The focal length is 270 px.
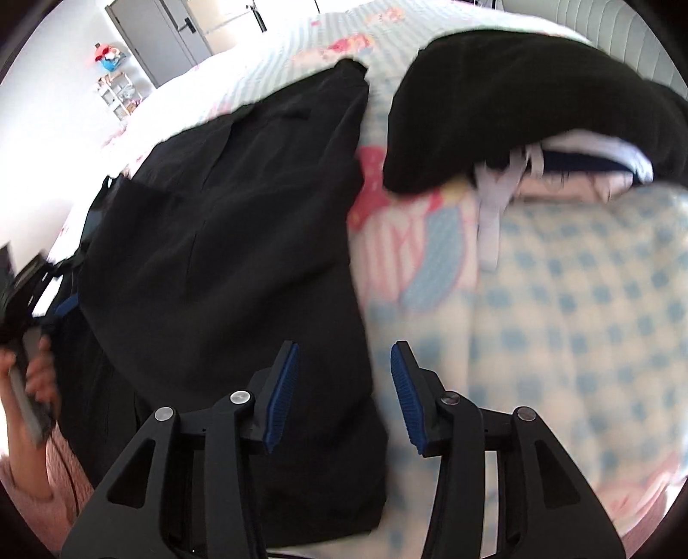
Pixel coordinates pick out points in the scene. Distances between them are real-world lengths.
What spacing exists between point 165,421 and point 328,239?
0.473 ft

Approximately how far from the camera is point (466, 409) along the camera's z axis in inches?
2.75

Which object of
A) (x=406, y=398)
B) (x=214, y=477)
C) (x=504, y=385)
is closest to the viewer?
(x=214, y=477)

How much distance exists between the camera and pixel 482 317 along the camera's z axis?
0.469ft

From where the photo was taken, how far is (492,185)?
162 millimetres

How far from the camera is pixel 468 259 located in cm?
15.4

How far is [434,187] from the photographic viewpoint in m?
0.180

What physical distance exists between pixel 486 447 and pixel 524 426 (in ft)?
0.046

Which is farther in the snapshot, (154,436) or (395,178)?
(395,178)

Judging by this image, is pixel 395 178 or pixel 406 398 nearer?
pixel 406 398

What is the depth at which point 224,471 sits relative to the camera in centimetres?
4.8

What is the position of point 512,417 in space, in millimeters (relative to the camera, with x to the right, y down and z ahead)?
(55, 42, 65)

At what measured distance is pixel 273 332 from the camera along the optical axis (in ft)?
0.510

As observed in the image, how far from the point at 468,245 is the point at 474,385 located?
0.088 m

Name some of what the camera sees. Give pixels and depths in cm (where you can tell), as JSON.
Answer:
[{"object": "grey door", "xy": [158, 38]}, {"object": "checked blanket", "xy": [580, 301]}, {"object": "white strap", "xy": [490, 214], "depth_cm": 16.6}]

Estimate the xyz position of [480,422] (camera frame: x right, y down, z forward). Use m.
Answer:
(0.040, 0.040, 0.063)

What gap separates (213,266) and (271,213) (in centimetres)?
5.7

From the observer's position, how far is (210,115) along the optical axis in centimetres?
37.1
